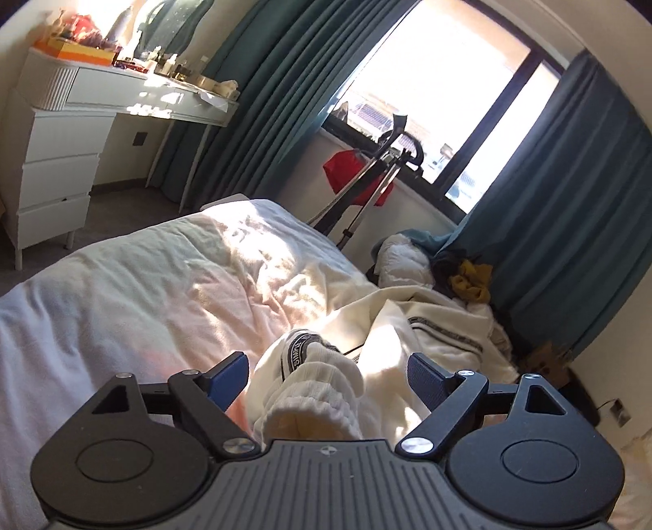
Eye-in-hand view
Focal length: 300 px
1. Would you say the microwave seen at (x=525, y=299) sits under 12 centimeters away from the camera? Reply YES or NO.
not found
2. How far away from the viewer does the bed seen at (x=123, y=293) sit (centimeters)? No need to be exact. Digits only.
28
